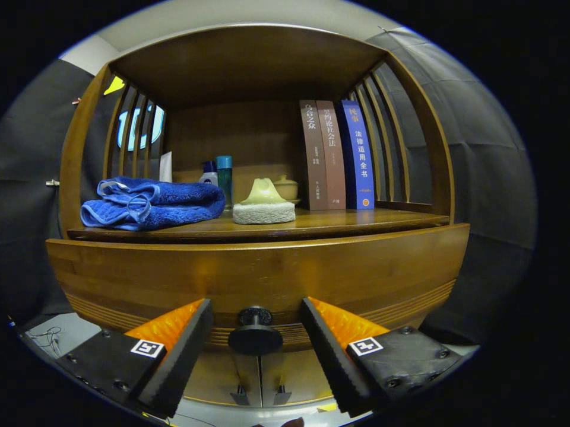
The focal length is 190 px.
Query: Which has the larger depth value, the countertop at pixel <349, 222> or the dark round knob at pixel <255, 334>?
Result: The countertop.
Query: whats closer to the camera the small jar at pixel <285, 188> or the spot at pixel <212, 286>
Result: The spot at pixel <212, 286>.
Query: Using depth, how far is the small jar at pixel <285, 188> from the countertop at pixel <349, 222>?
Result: About 24.1 cm.
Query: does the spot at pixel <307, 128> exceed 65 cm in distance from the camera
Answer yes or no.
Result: No.
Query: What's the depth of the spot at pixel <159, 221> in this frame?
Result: About 17.1 cm.
